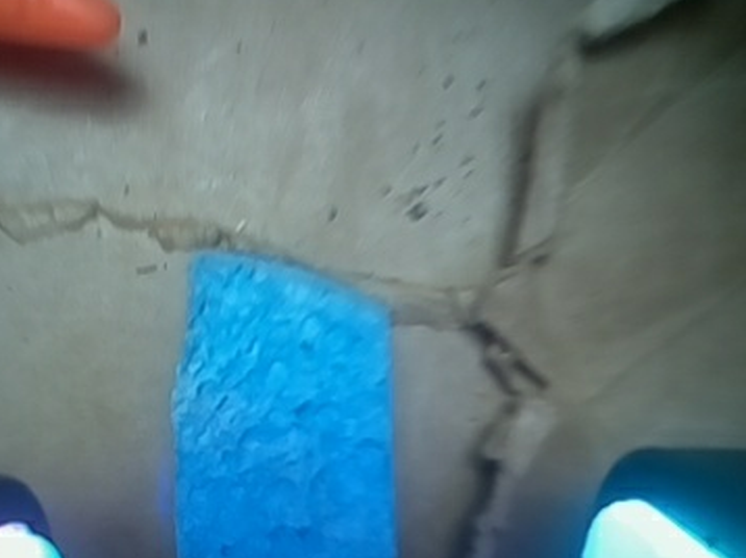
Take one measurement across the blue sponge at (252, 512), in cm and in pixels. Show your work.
True span ≈ 2.9 cm
Endpoints: (177, 514), (392, 510)
Span in the image = √((392 − 177)² + (514 − 510)²) = 215 px
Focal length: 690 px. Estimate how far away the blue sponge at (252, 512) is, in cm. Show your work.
Distance = focal length × true span / span in the image = 690 × 2.9 / 215 = 9.3 cm
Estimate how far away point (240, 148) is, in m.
0.100
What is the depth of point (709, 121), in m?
0.096
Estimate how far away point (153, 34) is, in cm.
10.1
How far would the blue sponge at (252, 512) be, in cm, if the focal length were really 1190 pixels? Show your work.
Distance = focal length × true span / span in the image = 1190 × 2.9 / 215 = 16.1 cm
